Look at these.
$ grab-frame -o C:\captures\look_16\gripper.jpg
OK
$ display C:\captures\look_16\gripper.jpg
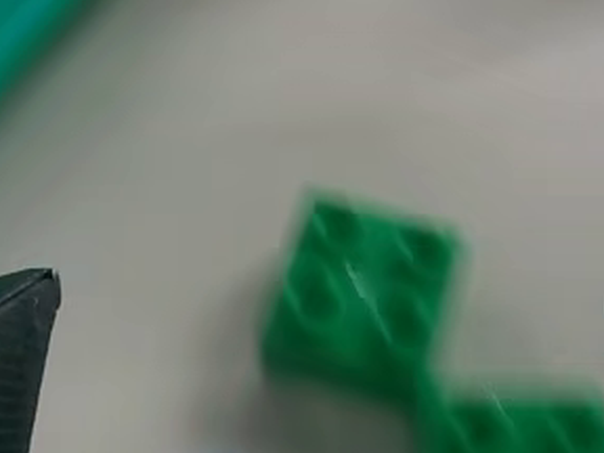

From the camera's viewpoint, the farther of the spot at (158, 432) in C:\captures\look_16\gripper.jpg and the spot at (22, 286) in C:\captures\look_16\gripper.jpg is the spot at (158, 432) in C:\captures\look_16\gripper.jpg.
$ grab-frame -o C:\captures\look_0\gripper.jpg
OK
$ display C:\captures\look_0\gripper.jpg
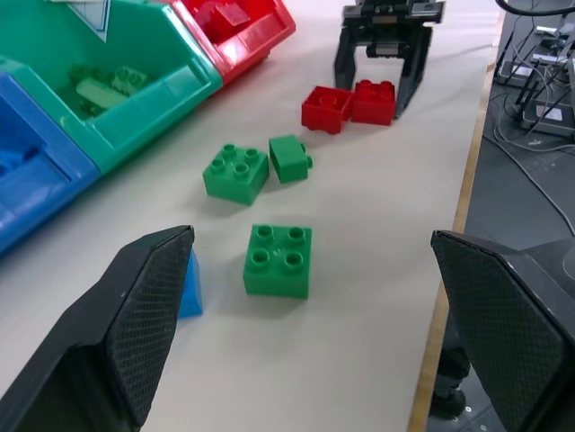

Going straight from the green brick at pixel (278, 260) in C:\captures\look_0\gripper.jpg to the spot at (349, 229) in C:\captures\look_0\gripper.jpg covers 5.1 cm.
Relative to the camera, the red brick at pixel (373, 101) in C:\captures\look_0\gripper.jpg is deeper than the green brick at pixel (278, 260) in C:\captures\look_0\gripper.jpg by 9.3 cm.
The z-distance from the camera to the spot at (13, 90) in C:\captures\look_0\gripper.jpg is 18.9 cm.
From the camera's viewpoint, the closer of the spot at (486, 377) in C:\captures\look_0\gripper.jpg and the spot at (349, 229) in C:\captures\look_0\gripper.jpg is the spot at (486, 377) in C:\captures\look_0\gripper.jpg.
